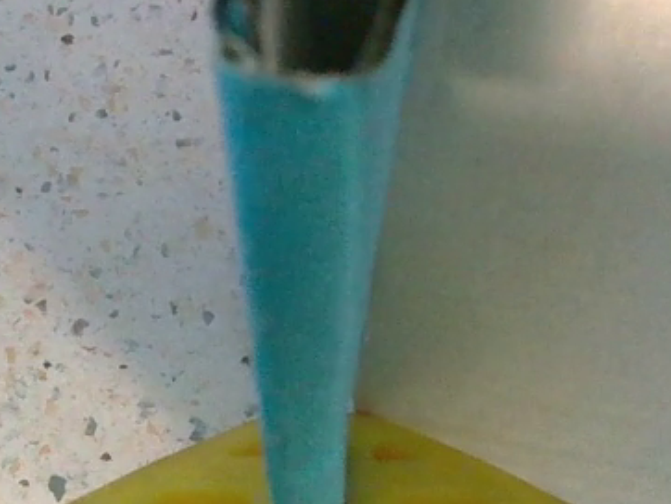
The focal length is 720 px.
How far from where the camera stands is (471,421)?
5.09 inches

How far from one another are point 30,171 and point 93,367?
4.0 centimetres

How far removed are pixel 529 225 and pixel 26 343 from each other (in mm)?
95

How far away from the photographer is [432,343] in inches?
5.08

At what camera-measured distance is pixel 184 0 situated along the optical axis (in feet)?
0.47

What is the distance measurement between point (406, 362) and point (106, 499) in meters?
0.07

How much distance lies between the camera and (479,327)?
0.13 meters

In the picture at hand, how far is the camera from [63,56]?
0.14 meters

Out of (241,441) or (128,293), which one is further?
(128,293)

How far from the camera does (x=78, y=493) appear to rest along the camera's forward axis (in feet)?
0.44

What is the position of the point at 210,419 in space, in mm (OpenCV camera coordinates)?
(-23, 31, 135)

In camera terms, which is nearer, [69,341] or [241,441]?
[241,441]

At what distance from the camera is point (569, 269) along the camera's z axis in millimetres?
128

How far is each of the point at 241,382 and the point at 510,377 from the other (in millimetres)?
48

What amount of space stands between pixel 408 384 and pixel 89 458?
6.0 cm

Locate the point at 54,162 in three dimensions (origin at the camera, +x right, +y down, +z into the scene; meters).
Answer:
(-0.055, -0.018, 0.138)

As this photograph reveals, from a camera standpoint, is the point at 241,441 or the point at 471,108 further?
the point at 471,108

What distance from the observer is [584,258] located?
5.05 inches

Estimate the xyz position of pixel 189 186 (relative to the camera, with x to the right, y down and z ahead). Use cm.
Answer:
(-2.8, -1.3, 13.9)

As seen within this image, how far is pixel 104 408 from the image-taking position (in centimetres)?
13.4

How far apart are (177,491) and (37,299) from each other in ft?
0.25
